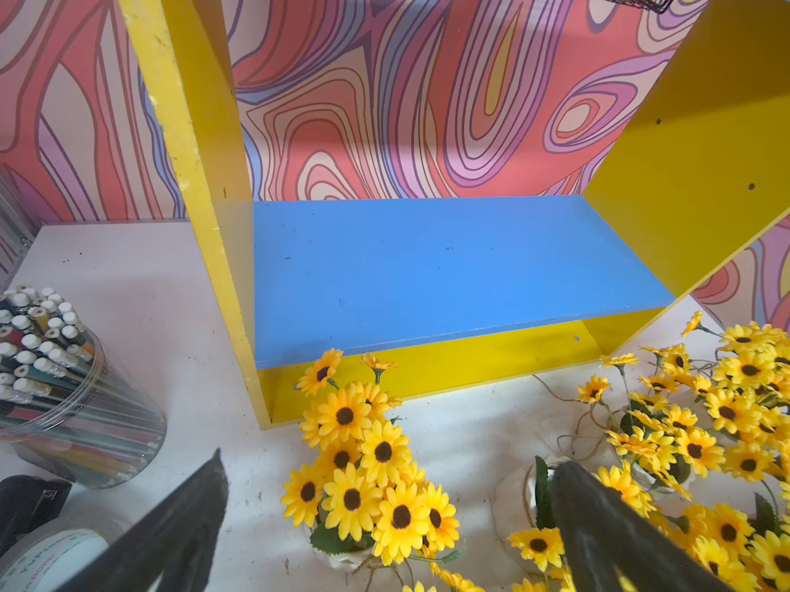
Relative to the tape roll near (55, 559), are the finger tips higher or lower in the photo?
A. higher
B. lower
A.
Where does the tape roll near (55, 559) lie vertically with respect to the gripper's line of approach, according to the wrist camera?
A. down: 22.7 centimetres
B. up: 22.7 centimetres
A.
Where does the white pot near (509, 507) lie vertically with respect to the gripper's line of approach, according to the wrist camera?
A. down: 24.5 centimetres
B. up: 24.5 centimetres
A.
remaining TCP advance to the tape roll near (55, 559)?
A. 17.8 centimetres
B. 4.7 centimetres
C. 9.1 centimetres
C.
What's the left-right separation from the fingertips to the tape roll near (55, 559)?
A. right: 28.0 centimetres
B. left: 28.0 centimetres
B.
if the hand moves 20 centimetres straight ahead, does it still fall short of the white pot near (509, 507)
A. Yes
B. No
B.
